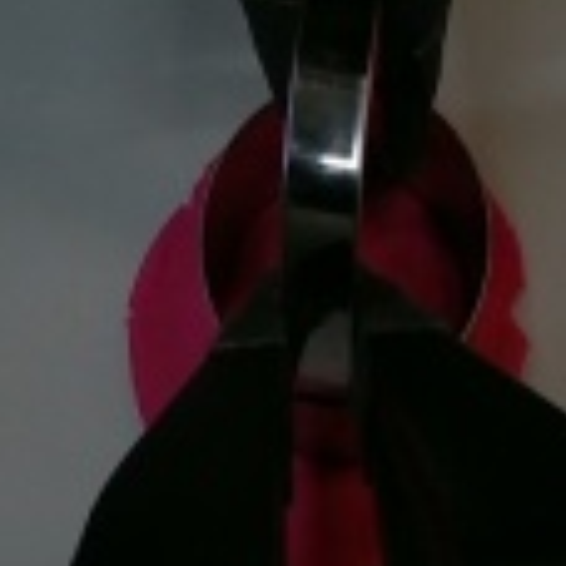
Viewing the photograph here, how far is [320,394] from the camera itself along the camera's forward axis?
4.86 inches

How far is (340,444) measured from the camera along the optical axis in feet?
0.43

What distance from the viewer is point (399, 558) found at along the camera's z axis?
117 mm

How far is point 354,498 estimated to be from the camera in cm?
13.2

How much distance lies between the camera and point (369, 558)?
134 mm

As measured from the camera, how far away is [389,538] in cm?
12.0

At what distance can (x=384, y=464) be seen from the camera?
111mm
